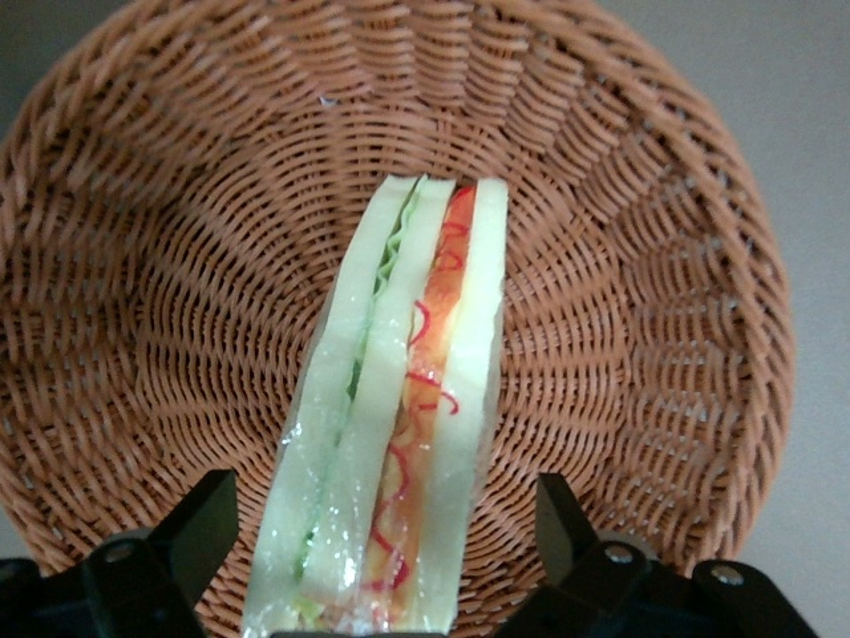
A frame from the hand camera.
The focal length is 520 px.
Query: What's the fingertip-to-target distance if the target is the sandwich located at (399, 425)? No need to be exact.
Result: 0.04 meters.
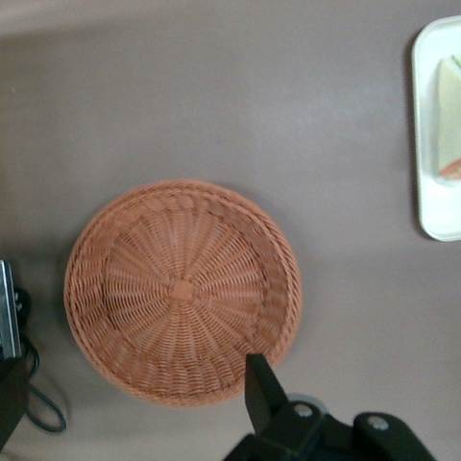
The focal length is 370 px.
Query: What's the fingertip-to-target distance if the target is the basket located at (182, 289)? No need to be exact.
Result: 0.34 meters.
